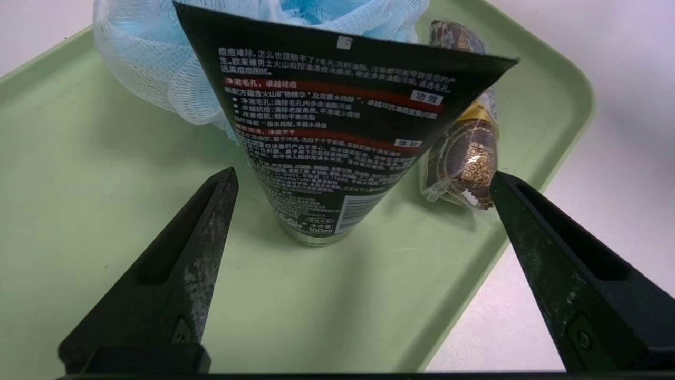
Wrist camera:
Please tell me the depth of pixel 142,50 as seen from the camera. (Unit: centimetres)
12.4 centimetres.
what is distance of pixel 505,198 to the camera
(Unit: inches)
4.4 inches.
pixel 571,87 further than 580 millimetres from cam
No.
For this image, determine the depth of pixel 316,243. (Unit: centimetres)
17.3 centimetres.
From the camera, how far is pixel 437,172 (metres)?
0.177 metres.
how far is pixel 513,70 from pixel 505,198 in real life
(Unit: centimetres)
17.3 centimetres.
